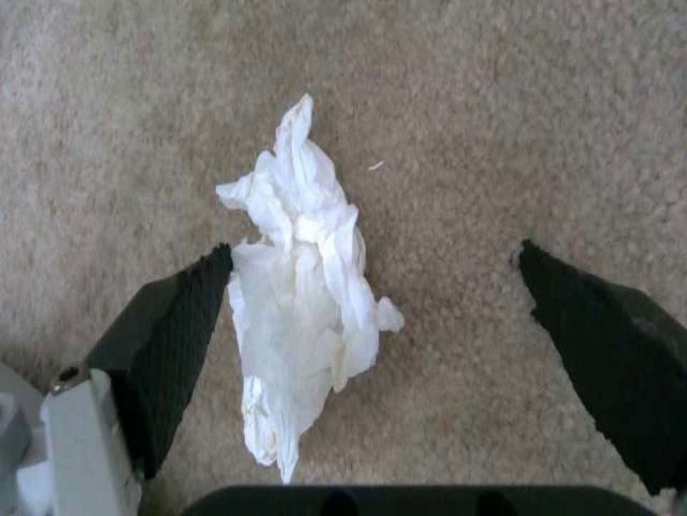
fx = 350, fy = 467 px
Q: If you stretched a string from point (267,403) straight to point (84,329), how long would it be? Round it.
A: around 17 centimeters
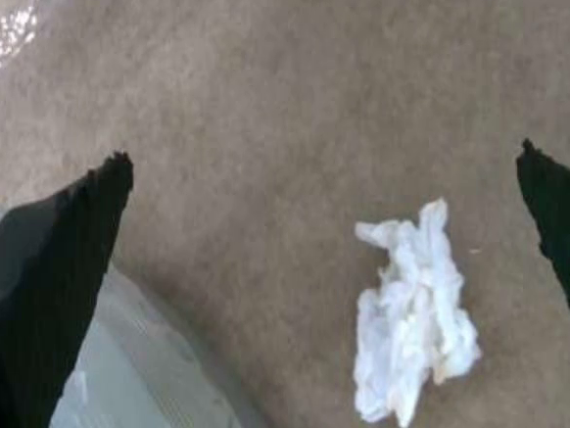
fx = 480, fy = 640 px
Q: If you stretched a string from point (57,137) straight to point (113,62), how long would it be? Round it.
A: around 8 centimeters
